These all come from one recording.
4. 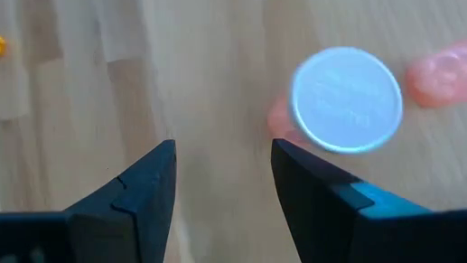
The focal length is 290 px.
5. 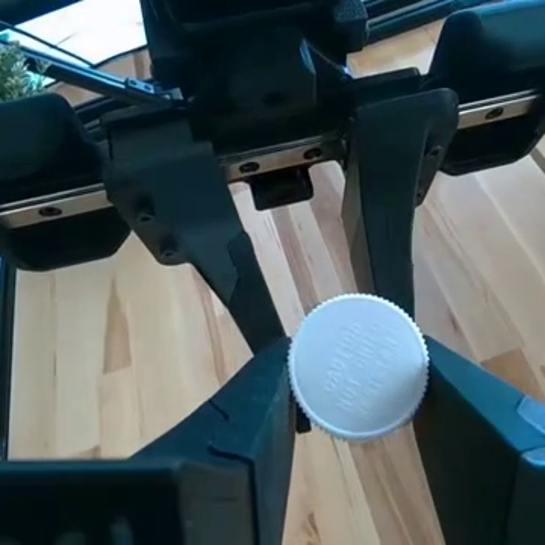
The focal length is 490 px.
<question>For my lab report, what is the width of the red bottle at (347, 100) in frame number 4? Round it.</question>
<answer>Somewhere near 1 in.</answer>
